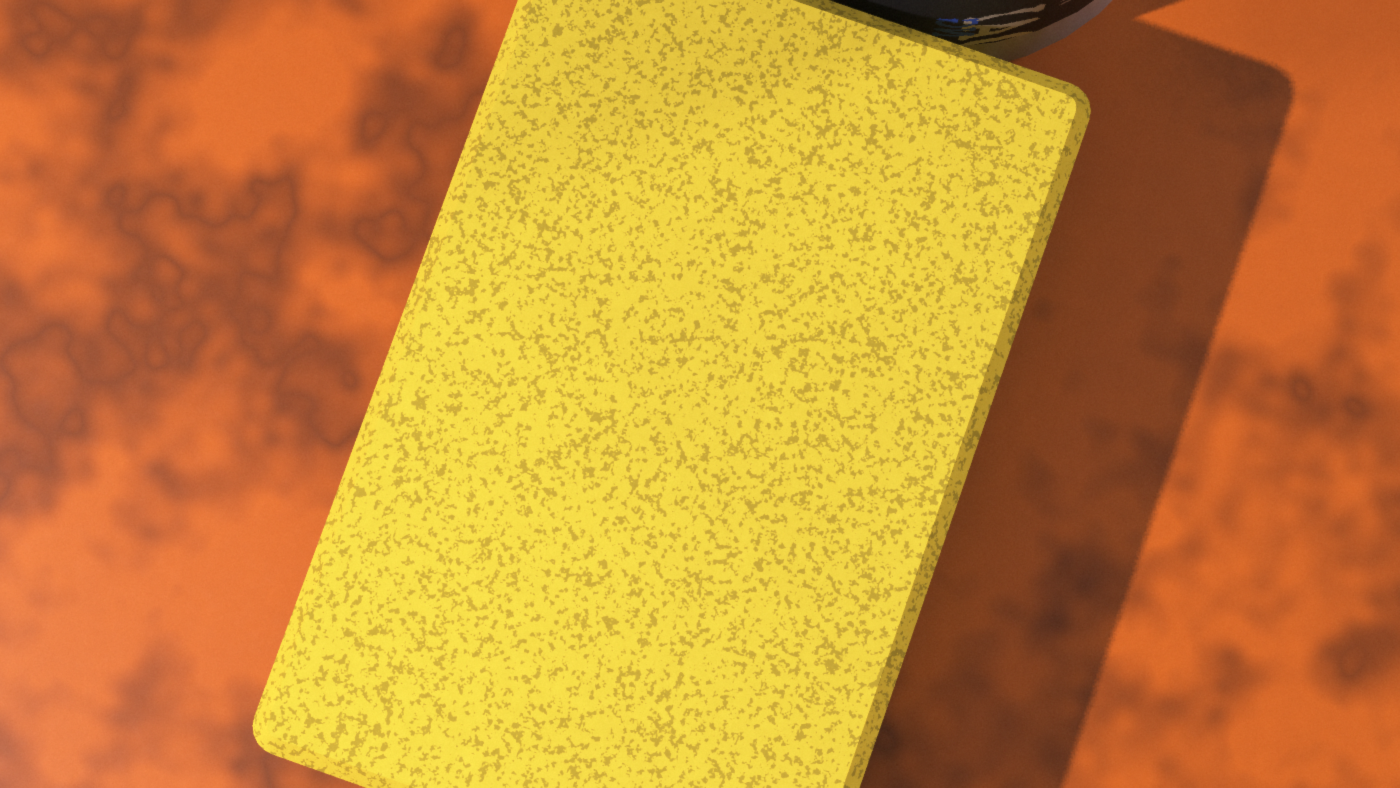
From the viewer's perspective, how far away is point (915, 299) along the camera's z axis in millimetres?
436

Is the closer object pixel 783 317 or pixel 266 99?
pixel 783 317

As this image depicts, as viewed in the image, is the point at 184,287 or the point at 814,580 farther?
the point at 184,287

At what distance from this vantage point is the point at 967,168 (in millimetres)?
438

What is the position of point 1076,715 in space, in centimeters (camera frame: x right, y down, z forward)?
(5.0, 4.3, 46.8)

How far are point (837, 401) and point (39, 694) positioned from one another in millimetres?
117

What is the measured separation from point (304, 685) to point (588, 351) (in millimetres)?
54

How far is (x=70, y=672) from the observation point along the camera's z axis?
0.469 meters

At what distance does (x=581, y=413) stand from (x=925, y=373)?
43 millimetres

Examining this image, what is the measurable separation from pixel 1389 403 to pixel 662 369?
0.105 meters

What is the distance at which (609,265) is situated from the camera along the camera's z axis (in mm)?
437

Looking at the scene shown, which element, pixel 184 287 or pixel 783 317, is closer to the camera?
pixel 783 317

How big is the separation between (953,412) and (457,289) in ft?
0.207

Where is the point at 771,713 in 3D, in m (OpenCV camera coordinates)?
(0.009, 0.039, 0.429)

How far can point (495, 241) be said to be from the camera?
0.437 meters

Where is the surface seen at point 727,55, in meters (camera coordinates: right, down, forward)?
(0.003, -0.042, 0.440)

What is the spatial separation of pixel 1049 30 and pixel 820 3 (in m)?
0.042

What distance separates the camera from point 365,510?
1.419 ft

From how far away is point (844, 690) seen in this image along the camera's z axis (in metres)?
0.430

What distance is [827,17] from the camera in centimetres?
44.1

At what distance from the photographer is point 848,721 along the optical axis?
0.429 meters
